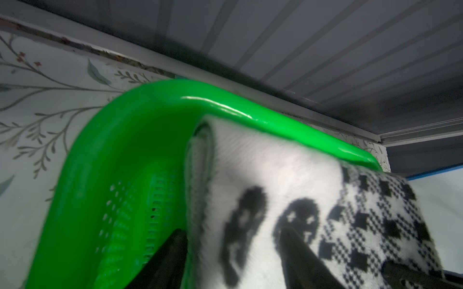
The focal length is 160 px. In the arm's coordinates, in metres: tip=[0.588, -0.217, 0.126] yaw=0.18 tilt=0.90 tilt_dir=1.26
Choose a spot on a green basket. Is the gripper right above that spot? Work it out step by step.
Green basket: at (116, 212)
Spot straight below the gripper: (224, 232)
Offset right in the image ≈ -0.060 m
Offset up in the image ≈ 0.011 m
Image right, in the arm's axes = (cos(yaw), sin(yaw)) = (cos(0.18), sin(0.18)) = (0.984, 0.179)
Image up, in the arm's axes = (-sin(yaw), cos(yaw)) = (-0.179, 0.984)
Move = offset right · image right + offset up · image up = -0.060 · (0.984, 0.179) + 0.011 · (-0.179, 0.984) = (-0.061, 0.000) m
Target = tip + move = (0.588, -0.217) + (-0.061, 0.000) = (0.527, -0.217) m
Length of the move = √((-0.061)² + 0.000²) = 0.061 m
Lined up (within 0.02 m)? 0.061 ≥ 0.02, so no
